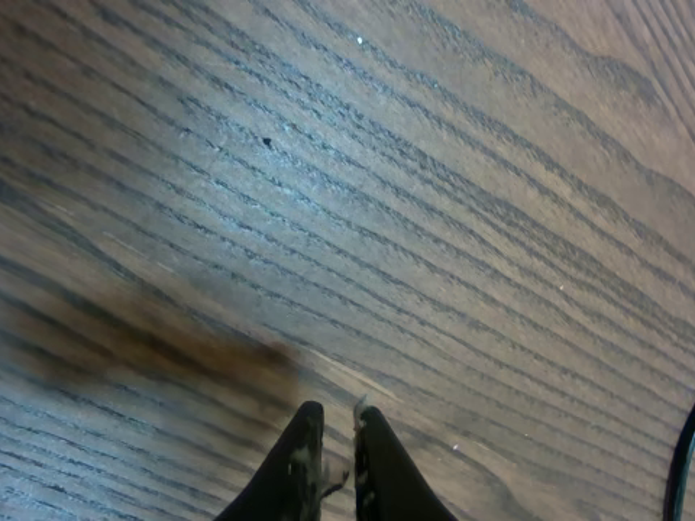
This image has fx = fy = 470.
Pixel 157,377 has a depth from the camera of 10.0 centimeters.
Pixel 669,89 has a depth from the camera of 14.3 centimeters.
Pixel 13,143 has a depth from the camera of 8.1 centimeters.
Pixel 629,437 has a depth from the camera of 17.9 centimeters.
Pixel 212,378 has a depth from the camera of 10.5 centimeters.
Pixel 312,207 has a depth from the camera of 10.5 centimeters.
